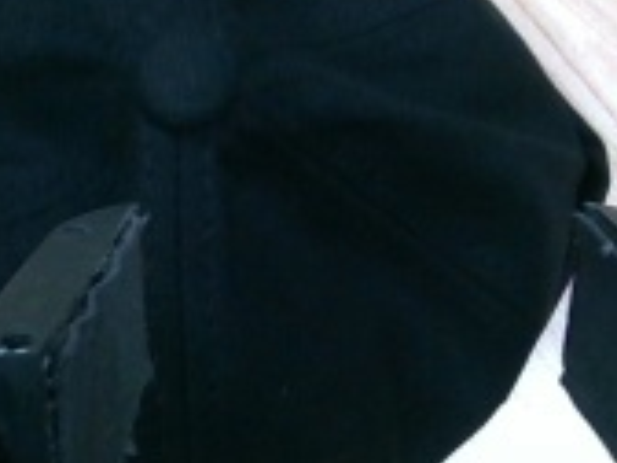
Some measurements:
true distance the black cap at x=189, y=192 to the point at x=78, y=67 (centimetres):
3.0
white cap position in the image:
No white cap in view
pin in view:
False
